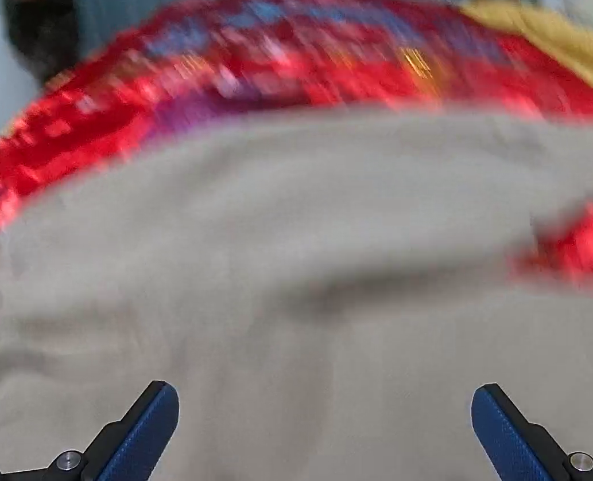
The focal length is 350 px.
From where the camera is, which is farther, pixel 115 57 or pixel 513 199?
pixel 115 57

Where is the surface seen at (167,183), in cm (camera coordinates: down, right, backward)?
(-4.9, -10.7, -27.9)

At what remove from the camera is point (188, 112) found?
34.8 cm

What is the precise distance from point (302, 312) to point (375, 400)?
0.203 ft

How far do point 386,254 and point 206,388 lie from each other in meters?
0.131

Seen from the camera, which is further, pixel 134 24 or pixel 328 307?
pixel 134 24

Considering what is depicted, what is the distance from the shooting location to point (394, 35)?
67.9 cm

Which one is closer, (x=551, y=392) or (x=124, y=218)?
(x=551, y=392)

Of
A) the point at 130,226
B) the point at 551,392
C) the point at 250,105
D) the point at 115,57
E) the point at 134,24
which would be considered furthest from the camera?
the point at 134,24

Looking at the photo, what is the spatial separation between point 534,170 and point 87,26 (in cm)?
270.3

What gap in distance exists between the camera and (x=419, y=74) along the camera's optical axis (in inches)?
16.47

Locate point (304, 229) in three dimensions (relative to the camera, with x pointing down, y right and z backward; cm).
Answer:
(-0.8, 0.5, -23.3)

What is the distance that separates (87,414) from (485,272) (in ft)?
0.820

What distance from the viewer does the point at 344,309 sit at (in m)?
0.192

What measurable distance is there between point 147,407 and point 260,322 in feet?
0.343

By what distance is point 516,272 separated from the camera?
0.692 feet

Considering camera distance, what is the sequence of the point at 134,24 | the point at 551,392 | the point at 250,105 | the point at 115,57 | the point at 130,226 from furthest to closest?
the point at 134,24 > the point at 115,57 > the point at 250,105 > the point at 130,226 > the point at 551,392

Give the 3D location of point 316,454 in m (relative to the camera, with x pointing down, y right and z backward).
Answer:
(0.098, 0.008, -0.141)

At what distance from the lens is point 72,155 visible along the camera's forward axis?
1.131 ft

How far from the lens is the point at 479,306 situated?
192 millimetres

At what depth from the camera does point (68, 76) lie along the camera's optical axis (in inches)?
25.68

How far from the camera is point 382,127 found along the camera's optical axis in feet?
1.095

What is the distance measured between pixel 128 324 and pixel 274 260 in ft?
0.306
